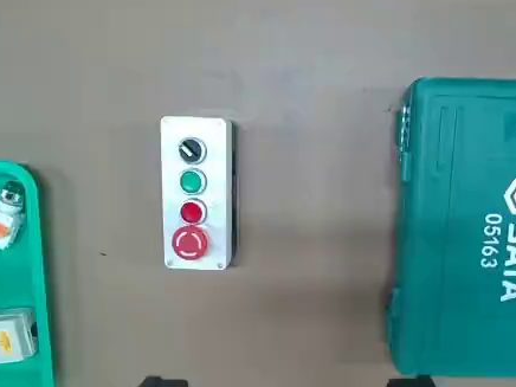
1. What gripper opening do I need for the red emergency stop button at pixel (x=191, y=239)? I need it in m. Answer in JSON.
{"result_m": 0.040}
2. How far does the red emergency stop button at pixel (x=191, y=239) lie from the point of view of this shot? I need it in m. Answer in JSON.
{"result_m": 0.499}
